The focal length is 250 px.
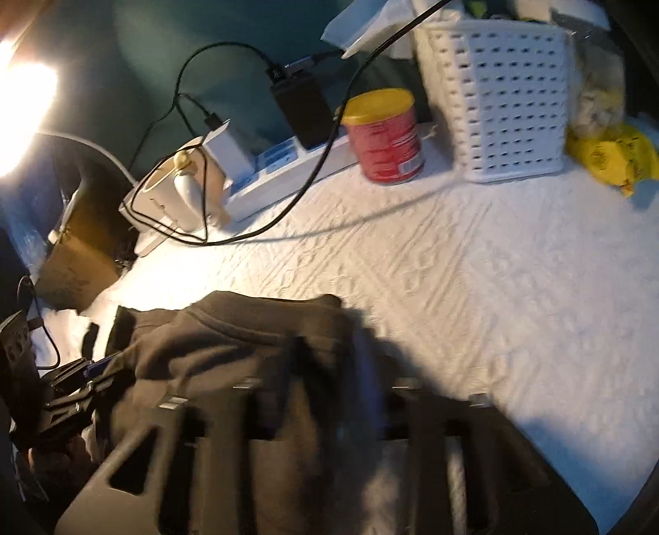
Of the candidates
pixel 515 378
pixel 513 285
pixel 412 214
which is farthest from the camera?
pixel 412 214

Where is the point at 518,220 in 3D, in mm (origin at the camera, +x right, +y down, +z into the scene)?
(118, -30, 121)

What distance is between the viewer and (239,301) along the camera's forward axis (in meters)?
0.141

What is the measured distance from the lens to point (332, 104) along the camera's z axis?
0.186 m

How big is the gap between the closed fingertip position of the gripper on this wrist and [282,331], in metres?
0.024

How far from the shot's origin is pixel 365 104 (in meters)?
0.153

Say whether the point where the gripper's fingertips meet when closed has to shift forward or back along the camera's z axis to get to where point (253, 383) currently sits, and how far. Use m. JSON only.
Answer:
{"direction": "back", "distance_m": 0.049}

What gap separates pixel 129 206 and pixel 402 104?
1.210ft

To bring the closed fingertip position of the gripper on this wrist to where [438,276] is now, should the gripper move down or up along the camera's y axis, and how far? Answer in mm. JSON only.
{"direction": "up", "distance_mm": 33}

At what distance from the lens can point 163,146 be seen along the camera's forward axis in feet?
0.873

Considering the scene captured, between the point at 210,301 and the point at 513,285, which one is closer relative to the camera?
the point at 513,285

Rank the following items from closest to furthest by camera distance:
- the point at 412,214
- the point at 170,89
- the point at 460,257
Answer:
the point at 460,257
the point at 412,214
the point at 170,89

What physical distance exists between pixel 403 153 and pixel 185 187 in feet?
0.608

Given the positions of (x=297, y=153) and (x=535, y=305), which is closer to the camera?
(x=535, y=305)

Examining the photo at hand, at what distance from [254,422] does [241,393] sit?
0.035 ft

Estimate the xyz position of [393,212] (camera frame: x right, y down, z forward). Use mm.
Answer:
(46, -38, 167)

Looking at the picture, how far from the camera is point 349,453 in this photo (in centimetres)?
9.5

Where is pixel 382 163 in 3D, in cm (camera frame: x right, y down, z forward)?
(4.1, -7.7, 17.0)

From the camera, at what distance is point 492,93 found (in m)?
0.094

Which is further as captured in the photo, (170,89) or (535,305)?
(170,89)

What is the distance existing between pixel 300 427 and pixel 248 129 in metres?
0.264

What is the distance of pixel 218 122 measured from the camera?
0.203m

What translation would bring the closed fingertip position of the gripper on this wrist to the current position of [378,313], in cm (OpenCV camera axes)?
(2.7, -1.3, 0.3)

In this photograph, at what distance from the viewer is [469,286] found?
11.7 cm

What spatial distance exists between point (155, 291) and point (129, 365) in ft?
0.333

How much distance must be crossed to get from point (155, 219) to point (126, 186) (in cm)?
9.5

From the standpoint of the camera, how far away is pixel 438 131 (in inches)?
7.08
